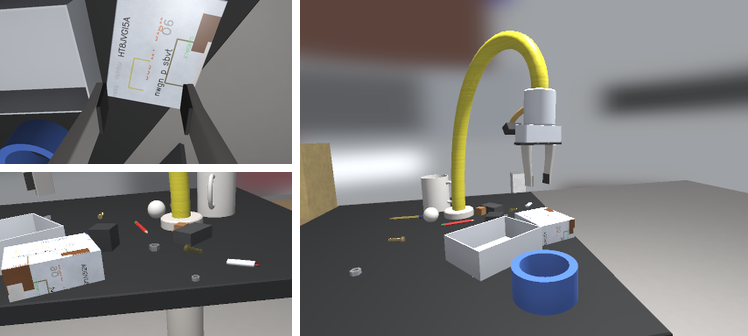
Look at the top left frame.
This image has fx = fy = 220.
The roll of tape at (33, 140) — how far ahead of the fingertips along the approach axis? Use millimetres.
About 83 mm
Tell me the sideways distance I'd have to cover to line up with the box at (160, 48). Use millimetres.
Right by 14 mm
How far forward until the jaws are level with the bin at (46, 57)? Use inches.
About 4.9 in
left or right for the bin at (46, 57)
Left
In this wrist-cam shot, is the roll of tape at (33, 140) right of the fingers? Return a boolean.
False
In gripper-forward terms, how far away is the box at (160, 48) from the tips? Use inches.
About 3.0 in
